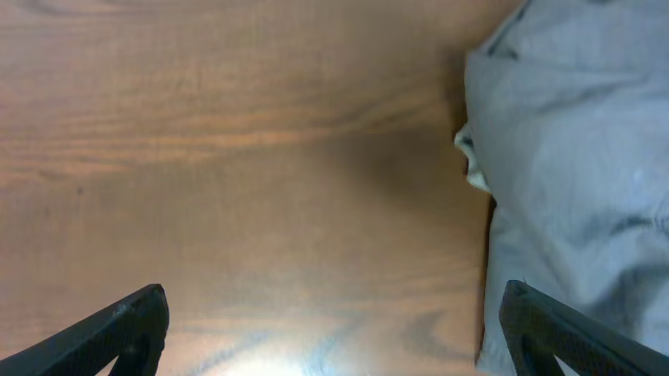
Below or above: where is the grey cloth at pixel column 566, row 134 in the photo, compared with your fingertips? above
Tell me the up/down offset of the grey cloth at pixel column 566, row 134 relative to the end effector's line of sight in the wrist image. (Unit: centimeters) 0.8 cm up
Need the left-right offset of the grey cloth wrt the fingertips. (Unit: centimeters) 16.0 cm right
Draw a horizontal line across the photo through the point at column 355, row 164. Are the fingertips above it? no
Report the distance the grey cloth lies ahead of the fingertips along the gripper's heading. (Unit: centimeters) 15.5 cm
